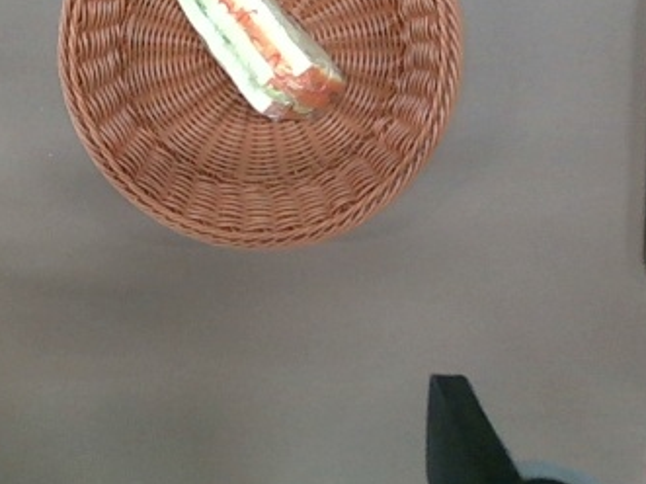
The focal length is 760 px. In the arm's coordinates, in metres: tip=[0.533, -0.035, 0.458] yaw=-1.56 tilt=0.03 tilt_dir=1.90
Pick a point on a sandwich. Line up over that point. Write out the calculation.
Sandwich: pixel (258, 32)
Going straight down, the gripper lands at: (264, 111)
Error right in the picture ≈ 0.000 m
Error up in the picture ≈ 0.064 m
Picture right, in the arm's axes = (cos(yaw), sin(yaw)) = (cos(-1.56), sin(-1.56)) = (0.011, -1.000)
Picture up, in the arm's axes = (-sin(yaw), cos(yaw)) = (1.000, 0.011)
Move = error right × picture right + error up × picture up = 0.000 × (0.011, -1.000) + 0.064 × (1.000, 0.011) = (0.064, 0.001) m
New position = tip + move = (0.533, -0.035) + (0.064, 0.001) = (0.597, -0.034) m
Length of the move = √(0.064² + 0.001²) = 0.064 m
Lined up before moving (within 0.02 m)? 0.064 ≥ 0.02, so no
